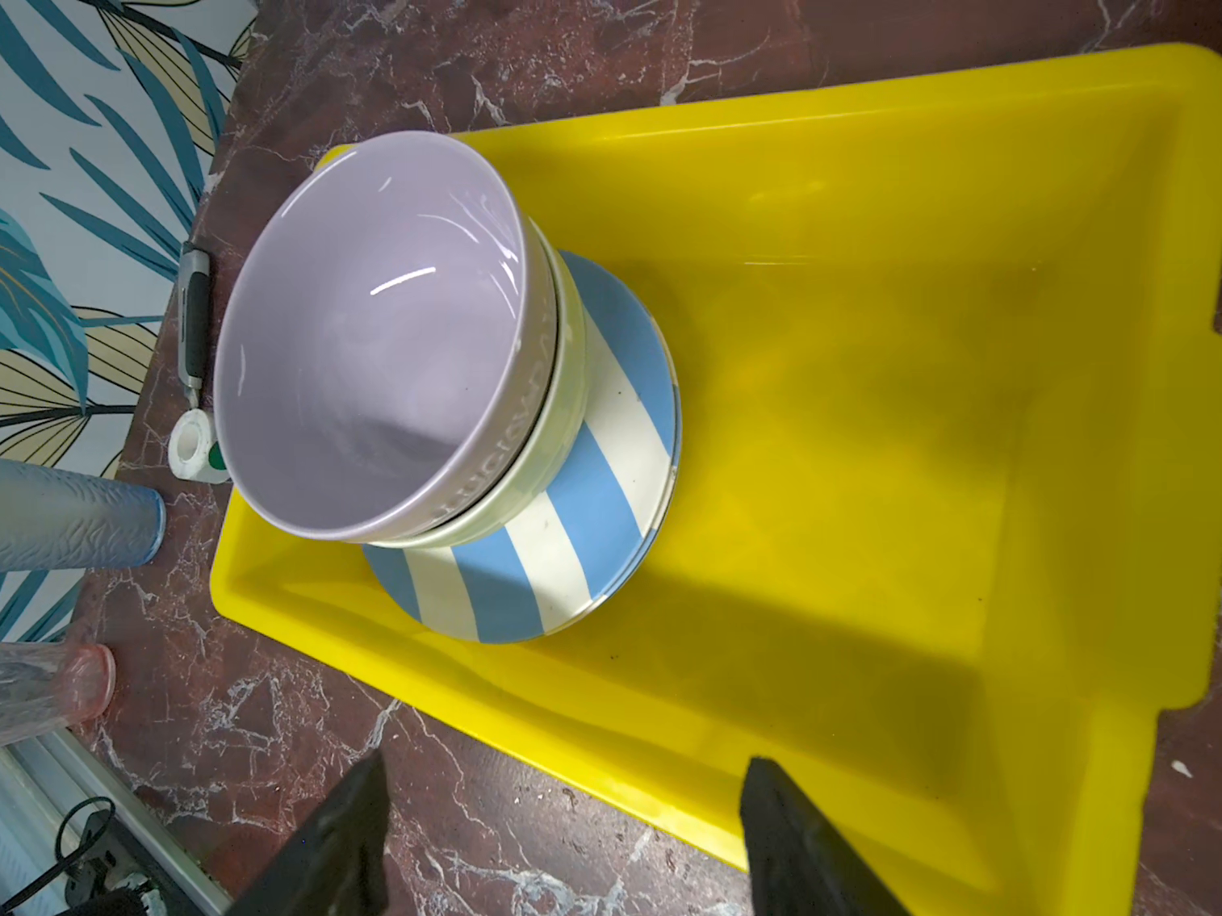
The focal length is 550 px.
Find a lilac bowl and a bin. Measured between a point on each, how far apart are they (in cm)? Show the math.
Lilac bowl: at (368, 336), depth ~ 27.3 cm
Bin: at (889, 420), depth ~ 24.8 cm
Offset across the image ~ 24.9 cm
Depth offset = 27.3 - 24.8 = 2.5 cm
Straight-line distance = sqrt(offset across the image**2 + depth offset**2) = sqrt(24.9**2 + 2.5**2) = 25.0 cm
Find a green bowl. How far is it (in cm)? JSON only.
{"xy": [558, 437], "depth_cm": 22.2}
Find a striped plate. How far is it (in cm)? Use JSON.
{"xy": [554, 545], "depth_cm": 27.1}
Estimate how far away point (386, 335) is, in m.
0.273
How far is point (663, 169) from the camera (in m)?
0.233
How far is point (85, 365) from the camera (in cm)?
55.0
